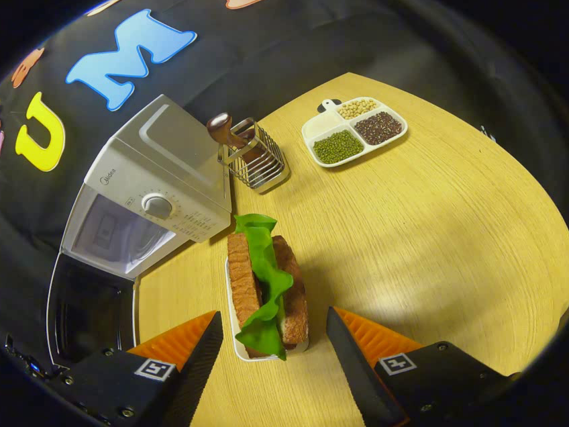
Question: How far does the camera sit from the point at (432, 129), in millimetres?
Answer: 226mm.

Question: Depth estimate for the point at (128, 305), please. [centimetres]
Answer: 42.3cm.

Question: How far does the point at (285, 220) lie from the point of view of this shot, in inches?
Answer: 11.9in.

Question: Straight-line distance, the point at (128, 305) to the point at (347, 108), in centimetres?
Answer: 73.5cm.

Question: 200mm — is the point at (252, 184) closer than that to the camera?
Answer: No.

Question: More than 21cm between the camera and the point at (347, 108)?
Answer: Yes.

